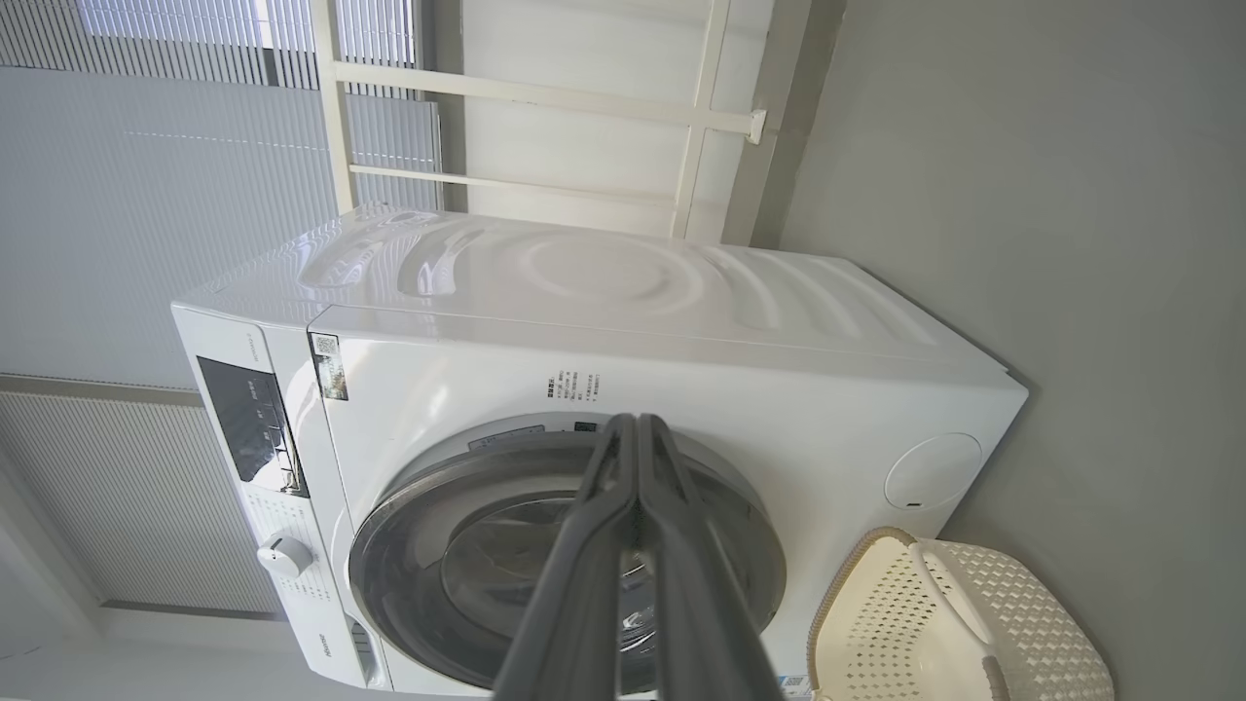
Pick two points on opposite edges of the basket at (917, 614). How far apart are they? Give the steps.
True span ≈ 24.3 cm
Edge pixels: (818, 614), (1067, 614)
Span in pixels = 1067 - 818 = 249 px
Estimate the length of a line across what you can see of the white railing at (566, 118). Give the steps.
True span ≈ 90.5 cm
Edge pixels: (325, 118), (764, 118)
Span in pixels = 764 - 325 = 439 px
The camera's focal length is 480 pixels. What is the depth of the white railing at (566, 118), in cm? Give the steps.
Distance = focal length · true span / span in pixels = 480 · 90.5 / 439 = 99.0 cm
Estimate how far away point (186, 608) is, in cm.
174.9
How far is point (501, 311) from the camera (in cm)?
44.0
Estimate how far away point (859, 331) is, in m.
0.498
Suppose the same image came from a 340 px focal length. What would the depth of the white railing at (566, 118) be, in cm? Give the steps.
Distance = focal length · true span / span in pixels = 340 · 90.5 / 439 = 70.1 cm
